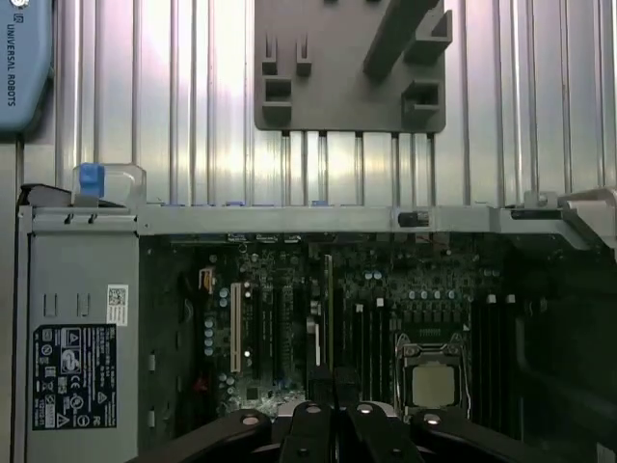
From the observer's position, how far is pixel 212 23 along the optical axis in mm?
412

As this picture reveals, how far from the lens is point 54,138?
39.7cm

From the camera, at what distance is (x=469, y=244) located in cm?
39.9

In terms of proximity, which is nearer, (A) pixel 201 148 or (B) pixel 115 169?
(B) pixel 115 169

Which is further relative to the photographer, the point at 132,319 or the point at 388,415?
the point at 132,319

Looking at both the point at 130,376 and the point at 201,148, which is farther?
the point at 201,148

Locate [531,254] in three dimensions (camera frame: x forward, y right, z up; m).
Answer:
(0.360, 0.213, -0.016)

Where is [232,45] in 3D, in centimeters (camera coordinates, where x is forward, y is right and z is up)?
(41.2, -8.0, 20.8)

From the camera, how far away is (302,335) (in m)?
0.384

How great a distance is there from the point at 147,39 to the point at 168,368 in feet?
1.116

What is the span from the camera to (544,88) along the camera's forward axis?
16.89 inches

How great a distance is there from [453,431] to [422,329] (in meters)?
0.304

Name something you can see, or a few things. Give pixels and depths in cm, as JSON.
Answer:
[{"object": "CPU socket", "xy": [433, 385], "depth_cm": 38.4}, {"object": "ram", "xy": [328, 309], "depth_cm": 38.7}]

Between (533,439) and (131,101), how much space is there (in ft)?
1.754

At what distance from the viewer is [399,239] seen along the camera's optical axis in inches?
15.19

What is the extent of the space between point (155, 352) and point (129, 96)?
0.280 metres

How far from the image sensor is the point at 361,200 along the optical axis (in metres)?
0.413

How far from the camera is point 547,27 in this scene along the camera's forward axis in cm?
43.2
